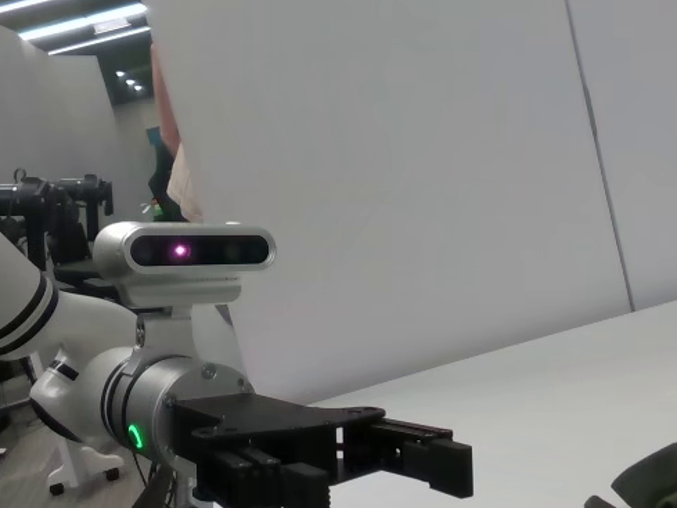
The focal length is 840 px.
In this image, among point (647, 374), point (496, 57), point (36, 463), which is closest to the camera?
point (647, 374)

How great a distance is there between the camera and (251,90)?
0.809m

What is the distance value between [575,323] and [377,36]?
1.183ft

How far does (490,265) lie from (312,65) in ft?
0.893

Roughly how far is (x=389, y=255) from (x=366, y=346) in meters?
0.097

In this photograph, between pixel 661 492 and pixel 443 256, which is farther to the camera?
pixel 443 256

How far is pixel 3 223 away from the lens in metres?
1.530

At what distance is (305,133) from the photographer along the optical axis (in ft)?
2.698

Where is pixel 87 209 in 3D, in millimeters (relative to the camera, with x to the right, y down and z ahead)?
(-642, -114, 2133)

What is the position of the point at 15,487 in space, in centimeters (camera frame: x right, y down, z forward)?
(-136.4, 98.9, 355.2)

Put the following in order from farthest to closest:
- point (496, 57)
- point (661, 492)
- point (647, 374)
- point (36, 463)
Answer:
point (36, 463) > point (496, 57) > point (647, 374) > point (661, 492)

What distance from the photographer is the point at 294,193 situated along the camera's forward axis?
830mm

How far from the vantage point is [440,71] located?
32.64 inches

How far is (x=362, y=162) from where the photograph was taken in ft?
2.736

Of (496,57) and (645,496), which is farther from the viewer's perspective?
(496,57)

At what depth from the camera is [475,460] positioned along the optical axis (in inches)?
24.46

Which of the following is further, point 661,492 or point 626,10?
point 626,10

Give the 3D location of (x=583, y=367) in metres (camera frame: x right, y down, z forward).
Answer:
(0.216, 0.100, 0.754)

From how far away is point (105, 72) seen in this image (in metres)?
5.251

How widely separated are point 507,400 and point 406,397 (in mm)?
110

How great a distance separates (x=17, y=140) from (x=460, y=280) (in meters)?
3.004

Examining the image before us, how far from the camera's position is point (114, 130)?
5.090 m

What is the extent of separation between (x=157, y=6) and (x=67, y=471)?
115.78 inches
